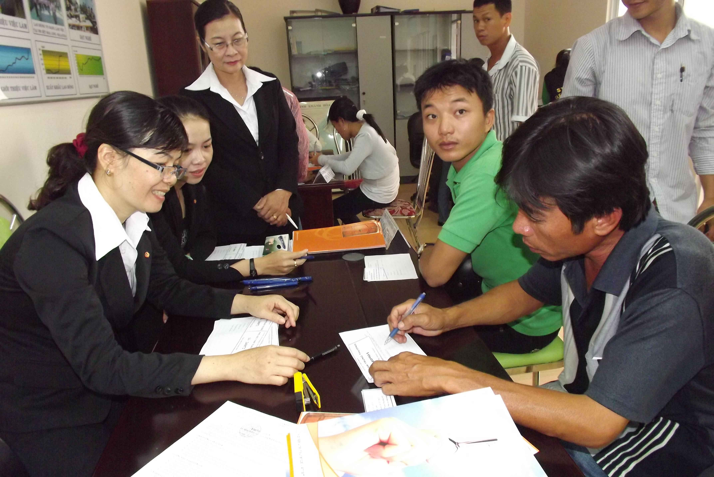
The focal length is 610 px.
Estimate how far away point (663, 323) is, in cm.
89.3
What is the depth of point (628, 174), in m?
0.938
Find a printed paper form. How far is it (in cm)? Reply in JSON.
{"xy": [374, 347], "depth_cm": 113.4}
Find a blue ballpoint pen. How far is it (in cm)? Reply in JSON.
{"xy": [275, 280], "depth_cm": 144.8}
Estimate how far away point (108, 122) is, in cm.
117.2
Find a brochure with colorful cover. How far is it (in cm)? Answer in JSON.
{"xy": [340, 238], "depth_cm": 175.4}
